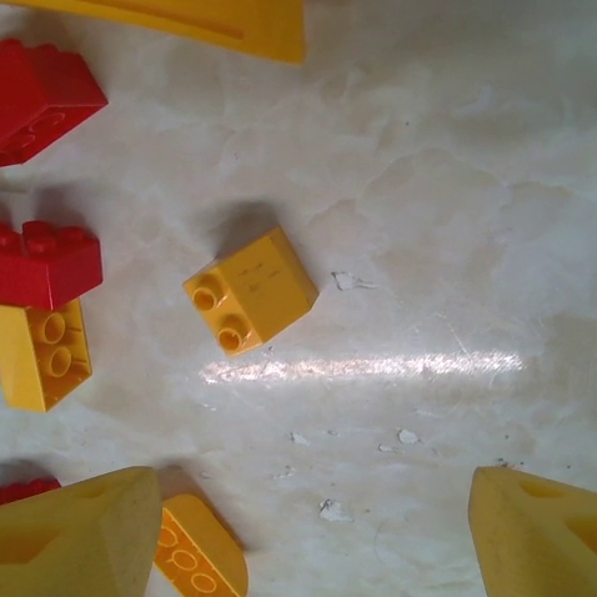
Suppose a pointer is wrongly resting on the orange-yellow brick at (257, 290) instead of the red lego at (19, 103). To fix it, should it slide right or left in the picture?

Left.

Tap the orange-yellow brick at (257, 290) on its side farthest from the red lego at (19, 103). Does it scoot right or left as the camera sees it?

Left.

